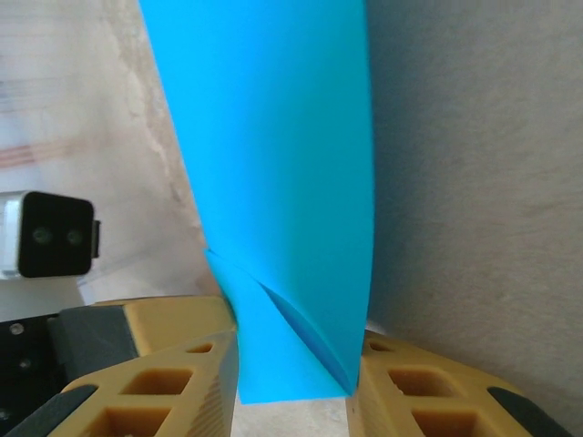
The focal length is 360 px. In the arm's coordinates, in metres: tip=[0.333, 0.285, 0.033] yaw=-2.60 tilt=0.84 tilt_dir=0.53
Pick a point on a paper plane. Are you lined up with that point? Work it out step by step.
Paper plane: pixel (273, 164)
Going straight down, the gripper lands at: (307, 335)
Offset right in the picture: about -0.015 m
Offset up in the picture: about 0.044 m
Picture right, in the arm's axes = (cos(yaw), sin(yaw)) = (cos(-2.60), sin(-2.60)) = (-0.857, -0.516)
Picture up, in the arm's axes = (-sin(yaw), cos(yaw)) = (0.516, -0.857)
Move = offset right * picture right + offset up * picture up = -0.015 * (-0.857, -0.516) + 0.044 * (0.516, -0.857) = (0.036, -0.030) m
New position = tip + move = (0.333, 0.285) + (0.036, -0.030) = (0.369, 0.255) m
Distance to move = sqrt(0.036^2 + (-0.030)^2) = 0.047 m
Lined up (within 0.02 m)? 0.047 >= 0.02, so no
